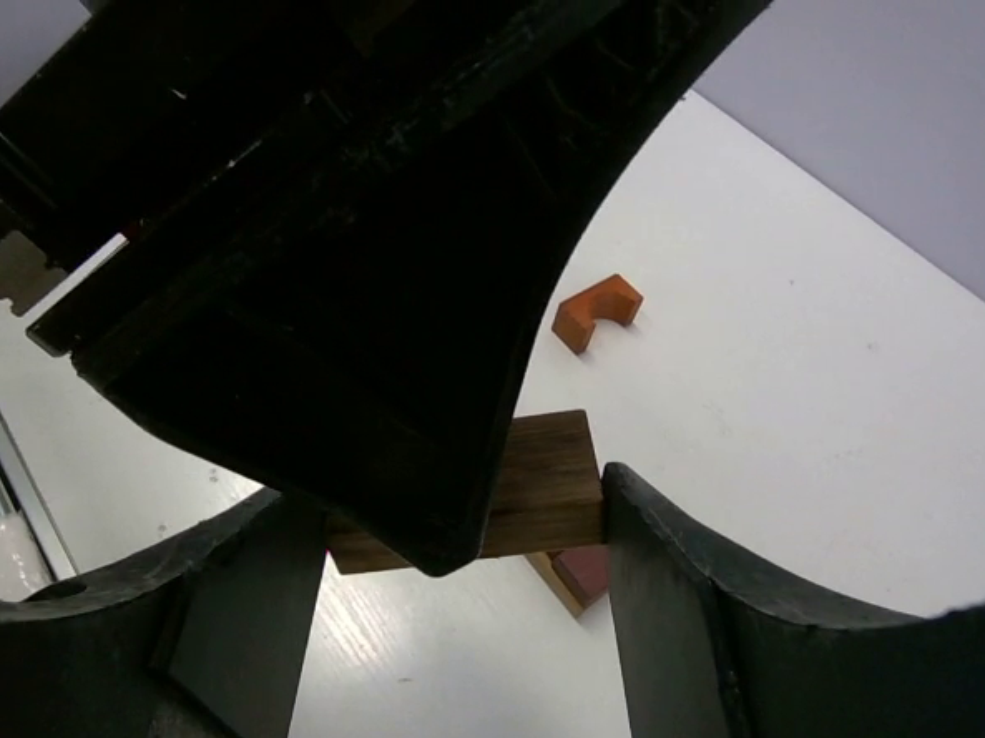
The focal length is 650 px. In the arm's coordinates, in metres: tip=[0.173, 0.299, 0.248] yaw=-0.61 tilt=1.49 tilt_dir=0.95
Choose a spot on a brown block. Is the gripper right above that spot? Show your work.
Brown block: pixel (613, 300)
Going straight down, the gripper lands at: (464, 478)
Error right in the picture ≈ 0.118 m
Error up in the picture ≈ 0.268 m
Picture right, in the arm's axes = (cos(yaw), sin(yaw)) = (cos(-0.61), sin(-0.61)) = (0.820, -0.573)
Picture up, in the arm's axes = (-sin(yaw), cos(yaw)) = (0.573, 0.820)
Move = error right × picture right + error up × picture up = 0.118 × (0.820, -0.573) + 0.268 × (0.573, 0.820) = (0.250, 0.152) m
New position = tip + move = (0.173, 0.299) + (0.250, 0.152) = (0.423, 0.451) m
Distance to move = √(0.250² + 0.152²) = 0.293 m
Lined up (within 0.02 m)? 0.293 ≥ 0.02, so no
